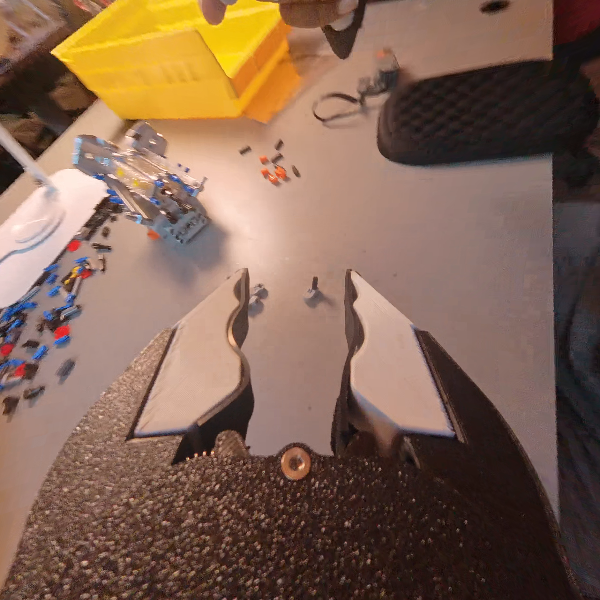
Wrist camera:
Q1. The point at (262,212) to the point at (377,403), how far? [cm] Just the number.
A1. 25.3

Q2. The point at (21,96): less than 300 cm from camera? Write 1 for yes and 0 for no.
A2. 1

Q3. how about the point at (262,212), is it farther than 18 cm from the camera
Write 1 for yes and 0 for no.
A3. 1

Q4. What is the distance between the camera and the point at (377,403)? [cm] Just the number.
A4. 6.8

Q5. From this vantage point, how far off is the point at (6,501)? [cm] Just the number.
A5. 20.1

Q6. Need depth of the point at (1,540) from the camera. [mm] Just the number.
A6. 189

